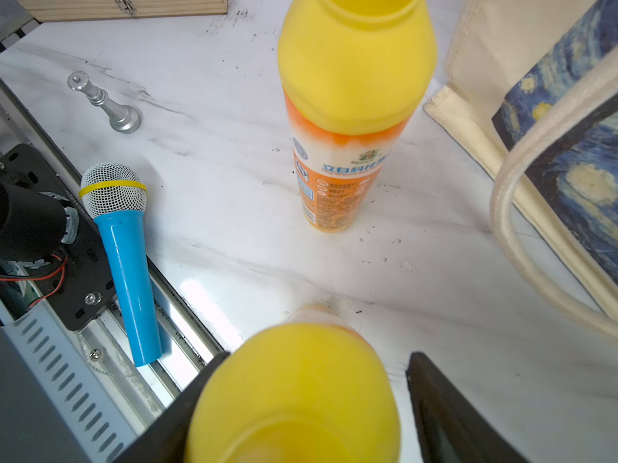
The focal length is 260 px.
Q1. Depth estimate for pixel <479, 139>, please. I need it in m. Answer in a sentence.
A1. It's about 0.262 meters away.

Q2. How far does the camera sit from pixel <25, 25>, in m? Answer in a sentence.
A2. That's 0.357 meters.

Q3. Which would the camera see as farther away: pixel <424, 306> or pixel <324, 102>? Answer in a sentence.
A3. That would be pixel <424, 306>.

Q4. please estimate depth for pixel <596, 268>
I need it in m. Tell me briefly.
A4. Estimated at 0.232 meters.

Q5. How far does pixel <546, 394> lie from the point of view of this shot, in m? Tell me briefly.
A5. About 0.237 meters.

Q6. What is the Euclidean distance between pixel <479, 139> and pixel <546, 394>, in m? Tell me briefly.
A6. 0.237 meters

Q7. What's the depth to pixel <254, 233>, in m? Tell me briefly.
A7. Roughly 0.274 meters.

